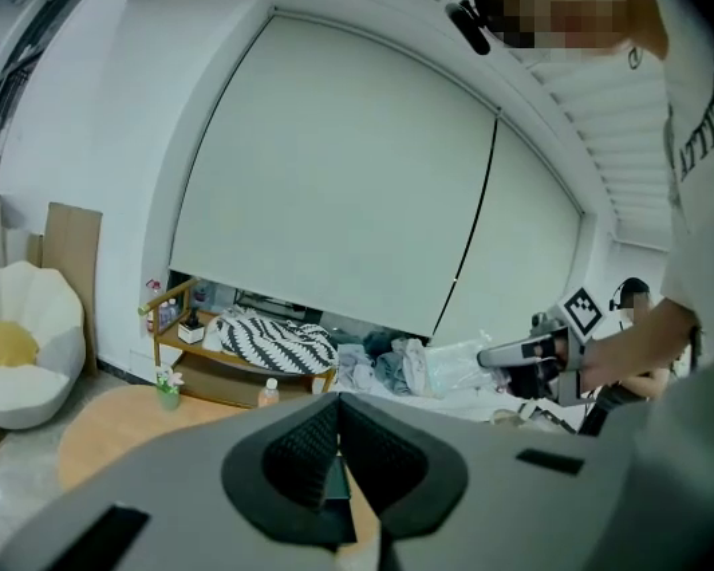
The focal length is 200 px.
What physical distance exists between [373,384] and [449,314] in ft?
2.411

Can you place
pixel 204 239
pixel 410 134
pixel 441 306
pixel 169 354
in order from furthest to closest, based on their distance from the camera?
pixel 441 306 > pixel 410 134 > pixel 204 239 > pixel 169 354

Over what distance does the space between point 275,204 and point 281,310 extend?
2.990 ft

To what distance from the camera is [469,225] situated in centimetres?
129.1

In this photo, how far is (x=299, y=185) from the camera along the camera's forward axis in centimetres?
98.6

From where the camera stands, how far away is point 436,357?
0.833ft

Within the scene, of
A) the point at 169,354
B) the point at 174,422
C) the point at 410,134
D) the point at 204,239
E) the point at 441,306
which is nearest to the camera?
the point at 174,422

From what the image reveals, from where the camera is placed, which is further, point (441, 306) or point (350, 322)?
point (350, 322)

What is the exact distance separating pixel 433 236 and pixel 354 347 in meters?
0.915

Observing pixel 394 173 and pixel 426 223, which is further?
pixel 426 223

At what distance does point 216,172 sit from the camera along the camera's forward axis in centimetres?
85.6

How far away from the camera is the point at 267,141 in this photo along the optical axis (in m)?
0.890

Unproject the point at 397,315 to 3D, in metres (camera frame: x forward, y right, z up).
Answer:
(1.297, 0.263, -0.195)

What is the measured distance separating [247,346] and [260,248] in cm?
59.8

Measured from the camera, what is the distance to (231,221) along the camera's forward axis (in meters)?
0.933

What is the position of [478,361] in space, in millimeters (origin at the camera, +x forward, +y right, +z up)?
(245, 168, -101)

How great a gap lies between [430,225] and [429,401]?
1.215 meters

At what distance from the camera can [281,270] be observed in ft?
3.468

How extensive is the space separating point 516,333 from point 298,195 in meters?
2.199

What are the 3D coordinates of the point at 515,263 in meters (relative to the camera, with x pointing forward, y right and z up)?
(1.484, 1.331, 0.197)

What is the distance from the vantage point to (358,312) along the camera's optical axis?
1225mm

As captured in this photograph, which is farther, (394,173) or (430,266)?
(430,266)

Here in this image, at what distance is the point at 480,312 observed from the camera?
1486mm
